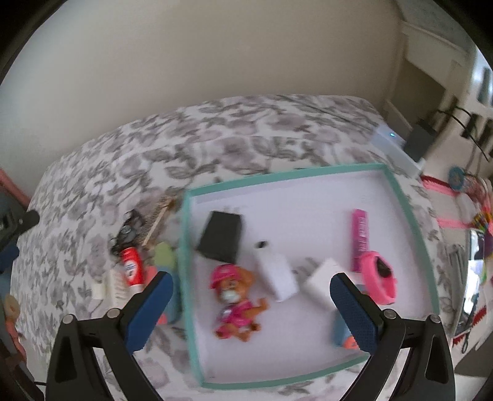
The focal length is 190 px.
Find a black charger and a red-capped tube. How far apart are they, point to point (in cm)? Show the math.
Black charger: at (220, 236), depth ≈ 19.8 cm
Red-capped tube: at (131, 268), depth ≈ 20.3 cm
Offset across the image ≈ 13.0 cm
Depth offset = 20.3 - 19.8 = 0.5 cm
Total distance = √(offset across the image² + depth offset²) = √(13.0² + 0.5²) = 13.0 cm
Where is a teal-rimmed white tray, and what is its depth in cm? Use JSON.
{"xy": [409, 222], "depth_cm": 18.9}
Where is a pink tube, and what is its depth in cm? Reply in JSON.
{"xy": [360, 237], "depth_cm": 19.6}
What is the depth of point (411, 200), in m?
0.22
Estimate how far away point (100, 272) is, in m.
0.22
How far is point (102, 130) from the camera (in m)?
0.44
